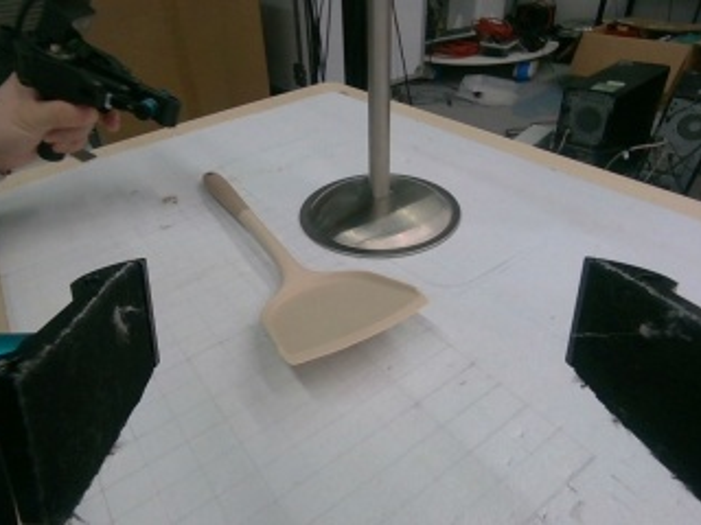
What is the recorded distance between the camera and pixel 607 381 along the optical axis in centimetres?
8.8

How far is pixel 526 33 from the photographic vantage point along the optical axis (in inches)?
119.98

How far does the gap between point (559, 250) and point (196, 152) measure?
0.435 metres

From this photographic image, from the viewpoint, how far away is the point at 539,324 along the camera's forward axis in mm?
325

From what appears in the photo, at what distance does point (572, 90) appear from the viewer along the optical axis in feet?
5.301

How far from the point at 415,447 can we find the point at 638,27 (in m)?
3.101

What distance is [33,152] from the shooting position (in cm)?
41.3

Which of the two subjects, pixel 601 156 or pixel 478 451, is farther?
pixel 601 156

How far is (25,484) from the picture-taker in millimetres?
56

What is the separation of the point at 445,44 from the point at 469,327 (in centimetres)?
310.1

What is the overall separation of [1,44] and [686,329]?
52.9 cm

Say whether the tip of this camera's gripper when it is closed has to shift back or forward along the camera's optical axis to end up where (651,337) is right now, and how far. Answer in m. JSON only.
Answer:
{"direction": "back", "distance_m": 0.035}

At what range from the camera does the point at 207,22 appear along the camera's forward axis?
1.971m

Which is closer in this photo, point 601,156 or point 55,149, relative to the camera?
point 55,149

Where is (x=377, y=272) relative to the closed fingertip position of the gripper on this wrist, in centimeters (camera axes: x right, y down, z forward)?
(2.1, 0.1, 26.4)

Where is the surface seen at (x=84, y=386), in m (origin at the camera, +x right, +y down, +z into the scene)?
(-0.039, 0.018, 0.067)

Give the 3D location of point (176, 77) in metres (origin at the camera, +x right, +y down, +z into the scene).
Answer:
(-0.762, -0.809, 2.014)

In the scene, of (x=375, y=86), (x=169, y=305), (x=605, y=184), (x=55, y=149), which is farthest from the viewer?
(x=605, y=184)

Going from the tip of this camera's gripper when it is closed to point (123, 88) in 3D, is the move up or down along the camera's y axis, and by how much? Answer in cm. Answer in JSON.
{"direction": "up", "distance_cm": 15.3}

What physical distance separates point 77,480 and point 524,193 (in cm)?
46.2

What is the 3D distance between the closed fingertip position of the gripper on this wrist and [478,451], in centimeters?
18.0

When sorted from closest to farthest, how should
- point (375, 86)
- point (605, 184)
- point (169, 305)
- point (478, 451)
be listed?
point (478, 451) < point (169, 305) < point (375, 86) < point (605, 184)

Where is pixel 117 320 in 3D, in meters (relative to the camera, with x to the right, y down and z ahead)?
(-0.039, 0.010, 0.077)

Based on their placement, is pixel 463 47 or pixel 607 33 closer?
pixel 607 33

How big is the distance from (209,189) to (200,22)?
1.809 m

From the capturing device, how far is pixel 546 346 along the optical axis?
12.20 inches

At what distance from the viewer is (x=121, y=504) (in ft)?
0.759
